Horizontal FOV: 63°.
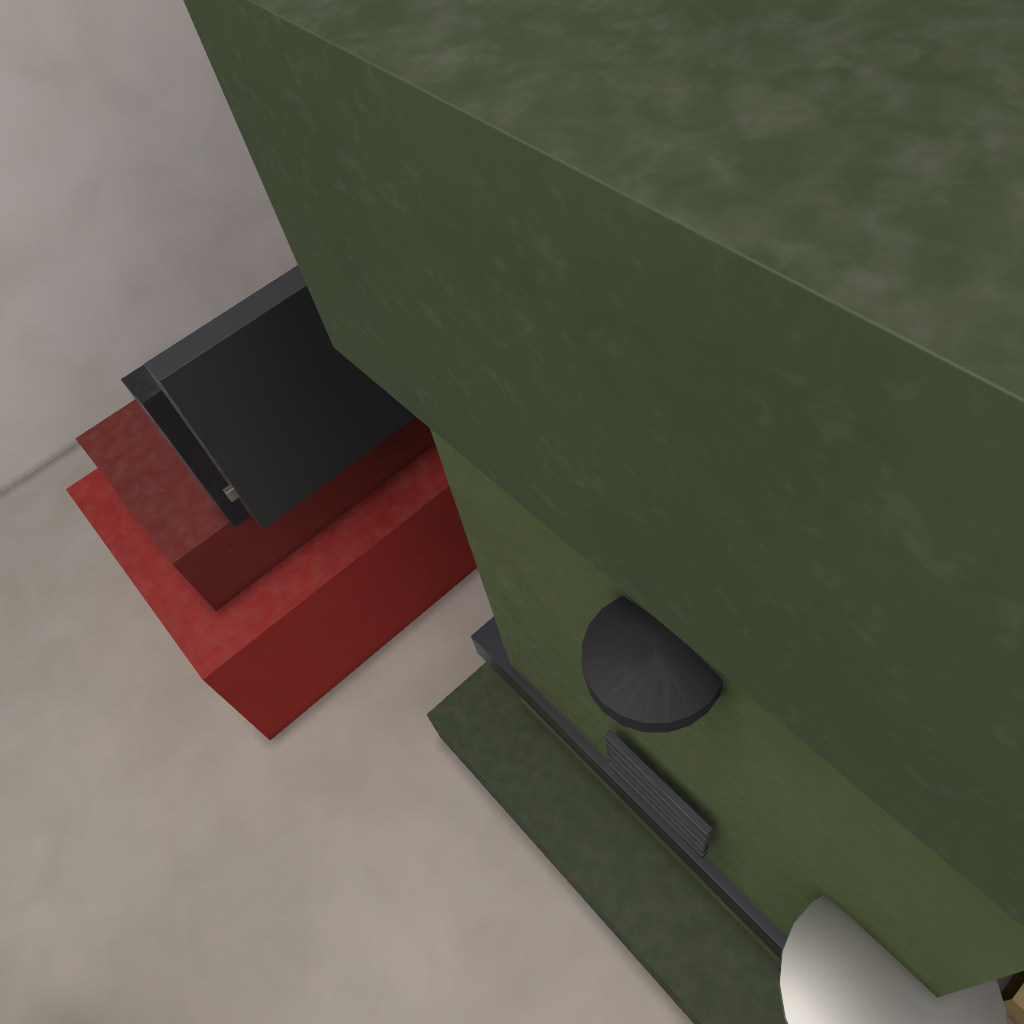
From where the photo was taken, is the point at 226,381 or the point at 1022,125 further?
the point at 226,381

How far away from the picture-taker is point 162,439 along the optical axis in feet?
8.906

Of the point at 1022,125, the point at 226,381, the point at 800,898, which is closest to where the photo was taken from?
the point at 1022,125

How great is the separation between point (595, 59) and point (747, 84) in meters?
0.129

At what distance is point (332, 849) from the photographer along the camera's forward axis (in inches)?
108.09

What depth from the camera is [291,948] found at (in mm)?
2593

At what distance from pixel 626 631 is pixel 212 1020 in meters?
2.113

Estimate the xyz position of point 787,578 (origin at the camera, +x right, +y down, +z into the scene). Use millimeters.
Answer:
(243, 59, 738)

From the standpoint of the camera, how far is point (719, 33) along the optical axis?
2.224 feet

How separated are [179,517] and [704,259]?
2271mm

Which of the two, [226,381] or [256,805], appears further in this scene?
[256,805]

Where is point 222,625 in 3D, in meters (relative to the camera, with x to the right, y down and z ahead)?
(-0.911, 0.357, 2.639)

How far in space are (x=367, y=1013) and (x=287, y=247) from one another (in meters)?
3.312

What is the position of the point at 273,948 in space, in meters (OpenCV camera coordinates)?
(-0.740, 1.354, 2.601)

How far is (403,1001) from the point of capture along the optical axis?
8.102 ft

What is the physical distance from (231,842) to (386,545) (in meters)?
1.123

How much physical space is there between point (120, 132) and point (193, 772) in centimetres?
248.6

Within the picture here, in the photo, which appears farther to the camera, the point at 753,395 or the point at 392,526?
the point at 392,526

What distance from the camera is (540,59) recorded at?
0.694 meters

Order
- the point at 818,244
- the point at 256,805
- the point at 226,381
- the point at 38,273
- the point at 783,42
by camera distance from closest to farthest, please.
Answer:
1. the point at 818,244
2. the point at 783,42
3. the point at 226,381
4. the point at 256,805
5. the point at 38,273

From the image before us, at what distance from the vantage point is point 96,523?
2949 millimetres

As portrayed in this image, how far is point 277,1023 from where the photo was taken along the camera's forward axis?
2483 millimetres

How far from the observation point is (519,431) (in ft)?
3.303
